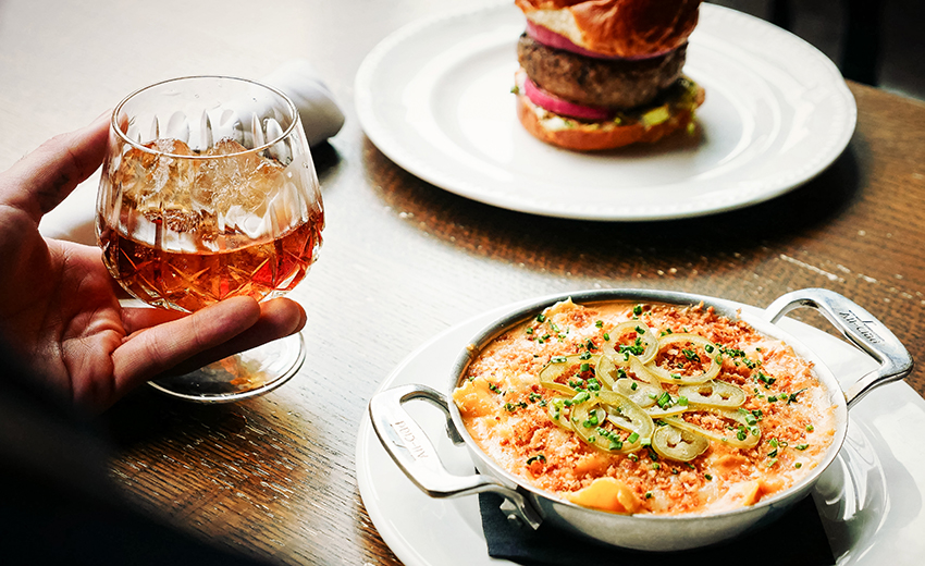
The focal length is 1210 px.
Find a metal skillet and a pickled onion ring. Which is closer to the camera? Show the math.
Metal skillet: at (613, 524), depth ≈ 46.2 cm
Pickled onion ring: at (575, 48), depth ≈ 78.5 cm
Compare the depths: 46.2 < 78.5
Answer: metal skillet
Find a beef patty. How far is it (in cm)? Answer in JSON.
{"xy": [600, 74], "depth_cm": 78.4}
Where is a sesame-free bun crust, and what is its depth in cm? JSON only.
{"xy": [600, 130], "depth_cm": 77.5}
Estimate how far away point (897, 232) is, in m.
0.674
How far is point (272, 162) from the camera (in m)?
0.530
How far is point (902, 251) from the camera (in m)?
0.657
